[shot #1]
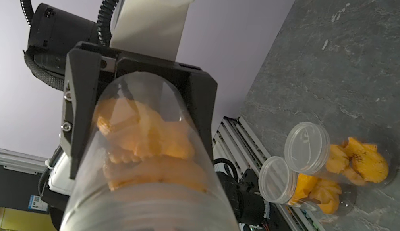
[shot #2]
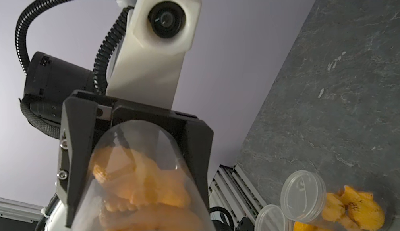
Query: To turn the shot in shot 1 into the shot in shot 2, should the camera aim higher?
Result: yes
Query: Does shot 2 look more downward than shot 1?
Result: no
